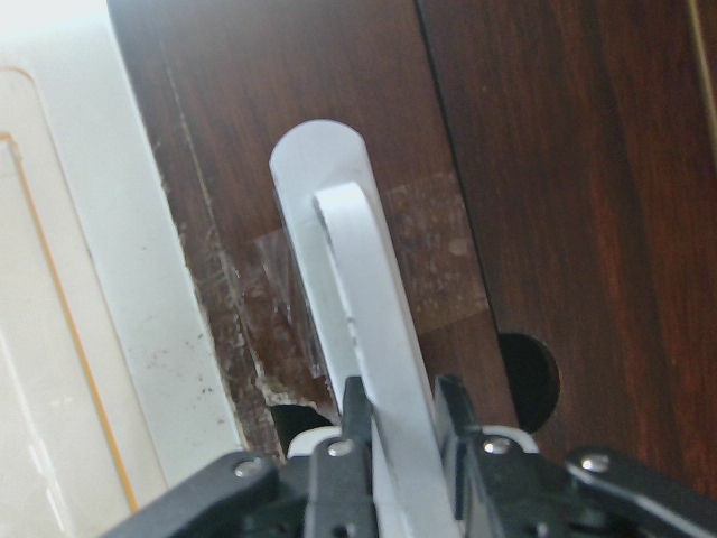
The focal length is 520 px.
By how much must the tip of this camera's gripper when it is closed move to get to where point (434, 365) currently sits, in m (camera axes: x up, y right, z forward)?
(0.005, 0.011, 0.020)

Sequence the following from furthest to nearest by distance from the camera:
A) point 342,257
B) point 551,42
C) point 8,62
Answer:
point 551,42
point 8,62
point 342,257

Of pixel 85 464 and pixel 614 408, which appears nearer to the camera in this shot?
pixel 85 464

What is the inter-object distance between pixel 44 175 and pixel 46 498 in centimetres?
10.3

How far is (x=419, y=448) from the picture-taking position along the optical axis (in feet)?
0.454

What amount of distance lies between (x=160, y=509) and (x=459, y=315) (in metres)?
0.115

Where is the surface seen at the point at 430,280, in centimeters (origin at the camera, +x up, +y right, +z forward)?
(-0.5, 2.1, 17.7)

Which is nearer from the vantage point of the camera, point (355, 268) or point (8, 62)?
point (355, 268)

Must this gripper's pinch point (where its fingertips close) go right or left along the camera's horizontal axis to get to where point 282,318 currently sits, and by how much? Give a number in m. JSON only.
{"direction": "left", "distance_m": 0.039}

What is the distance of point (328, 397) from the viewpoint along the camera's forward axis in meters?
0.174

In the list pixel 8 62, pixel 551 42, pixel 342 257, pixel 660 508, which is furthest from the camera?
pixel 551 42

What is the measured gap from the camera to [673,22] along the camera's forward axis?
18.5cm

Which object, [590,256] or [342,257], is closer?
[342,257]

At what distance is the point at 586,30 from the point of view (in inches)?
7.11

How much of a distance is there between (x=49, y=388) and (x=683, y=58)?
0.796 ft

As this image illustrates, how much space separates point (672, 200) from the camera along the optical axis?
0.190m

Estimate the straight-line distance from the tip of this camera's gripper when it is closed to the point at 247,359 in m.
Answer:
0.052

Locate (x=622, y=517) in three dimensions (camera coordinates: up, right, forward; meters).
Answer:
(-0.046, 0.047, 0.096)

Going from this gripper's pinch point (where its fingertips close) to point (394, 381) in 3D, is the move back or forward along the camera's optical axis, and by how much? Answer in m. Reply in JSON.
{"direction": "back", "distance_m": 0.022}

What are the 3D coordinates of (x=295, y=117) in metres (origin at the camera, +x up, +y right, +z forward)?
(0.047, -0.023, 0.165)

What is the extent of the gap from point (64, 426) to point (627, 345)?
195 millimetres

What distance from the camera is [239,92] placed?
0.162 metres

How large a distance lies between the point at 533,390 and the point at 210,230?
12.4 centimetres

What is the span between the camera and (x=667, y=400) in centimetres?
19.6

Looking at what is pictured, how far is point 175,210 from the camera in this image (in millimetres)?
162

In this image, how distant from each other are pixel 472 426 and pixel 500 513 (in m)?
0.040

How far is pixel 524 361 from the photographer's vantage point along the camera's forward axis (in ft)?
0.611
